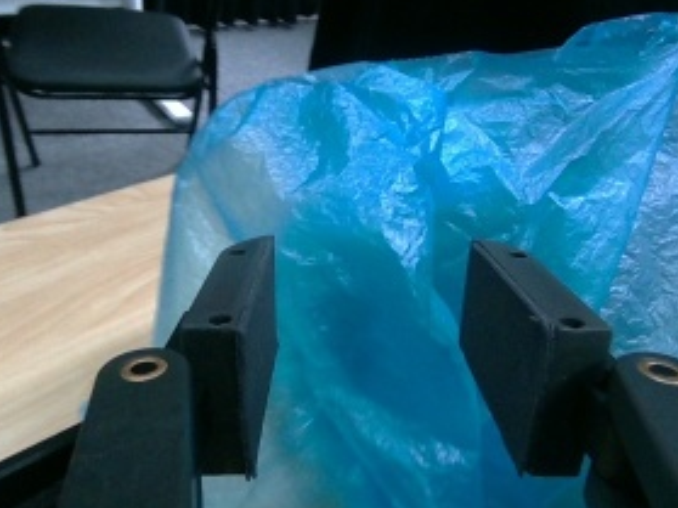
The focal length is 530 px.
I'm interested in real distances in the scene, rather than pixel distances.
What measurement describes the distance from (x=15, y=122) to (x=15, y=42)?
1.692 ft

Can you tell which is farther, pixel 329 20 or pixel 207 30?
pixel 329 20

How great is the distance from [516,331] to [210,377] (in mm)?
49

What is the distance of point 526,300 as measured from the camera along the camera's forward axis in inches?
3.31

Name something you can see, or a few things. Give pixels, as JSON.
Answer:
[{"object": "blue bag", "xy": [538, 144]}]

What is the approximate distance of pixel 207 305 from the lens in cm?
8.2

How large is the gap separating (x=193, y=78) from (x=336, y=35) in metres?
0.557

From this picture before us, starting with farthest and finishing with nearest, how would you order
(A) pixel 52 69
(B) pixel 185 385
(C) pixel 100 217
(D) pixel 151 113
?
1. (D) pixel 151 113
2. (A) pixel 52 69
3. (C) pixel 100 217
4. (B) pixel 185 385

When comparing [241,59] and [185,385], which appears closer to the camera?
[185,385]

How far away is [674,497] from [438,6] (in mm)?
1451

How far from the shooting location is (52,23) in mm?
1137

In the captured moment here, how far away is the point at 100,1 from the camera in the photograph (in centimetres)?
169.1

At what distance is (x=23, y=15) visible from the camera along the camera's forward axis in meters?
1.133

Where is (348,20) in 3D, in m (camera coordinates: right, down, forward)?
(0.026, -0.643, 1.466)

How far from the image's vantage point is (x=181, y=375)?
70mm

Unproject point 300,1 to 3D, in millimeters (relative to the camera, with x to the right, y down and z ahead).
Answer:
(-189, -1215, 2552)

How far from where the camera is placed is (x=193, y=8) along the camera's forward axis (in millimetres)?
2252

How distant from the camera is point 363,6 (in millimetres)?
1424
